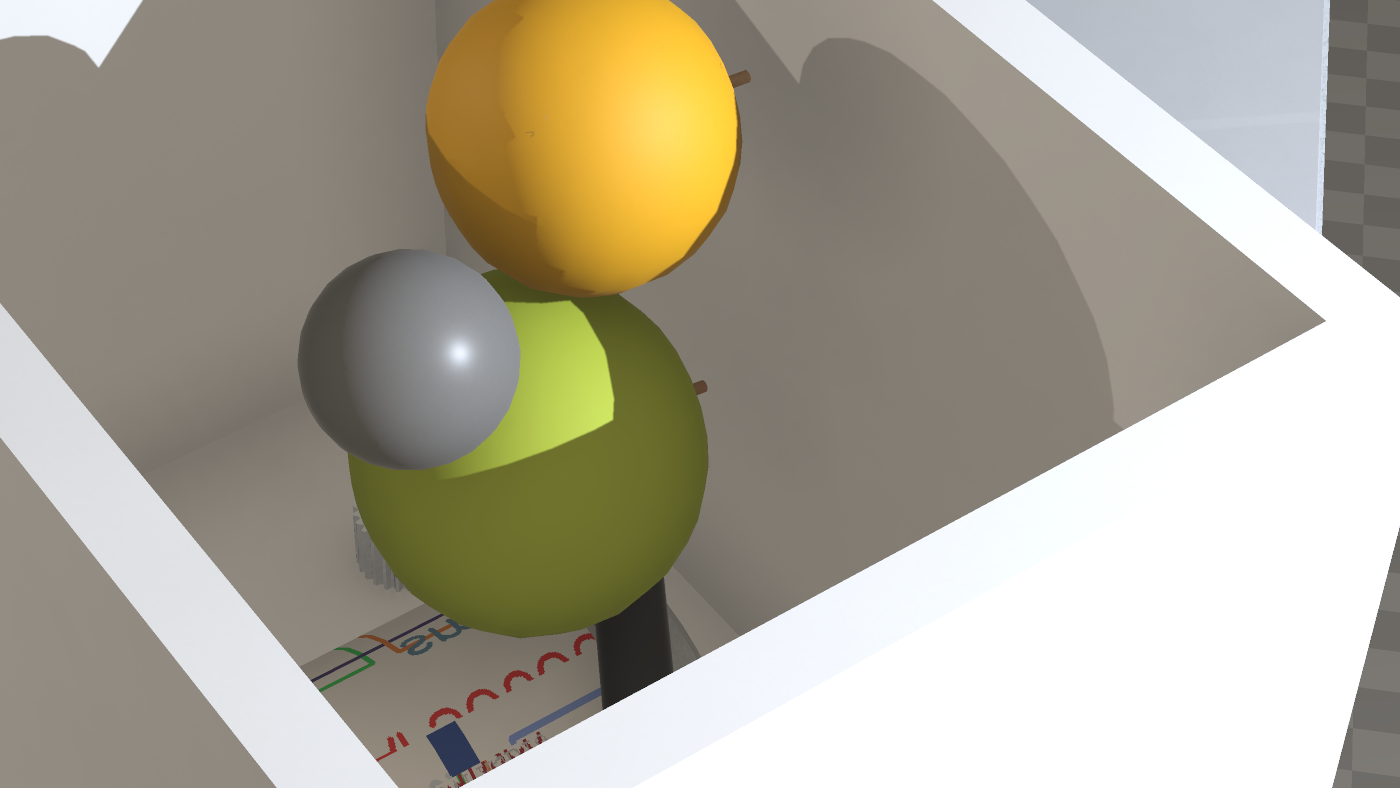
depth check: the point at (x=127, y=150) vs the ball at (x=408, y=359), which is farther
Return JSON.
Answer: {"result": "point at (x=127, y=150)"}
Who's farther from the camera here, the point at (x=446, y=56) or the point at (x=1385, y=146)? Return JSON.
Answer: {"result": "point at (x=1385, y=146)"}
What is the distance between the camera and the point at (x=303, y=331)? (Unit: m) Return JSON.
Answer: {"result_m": 0.572}
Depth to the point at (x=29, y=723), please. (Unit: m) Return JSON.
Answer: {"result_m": 0.555}
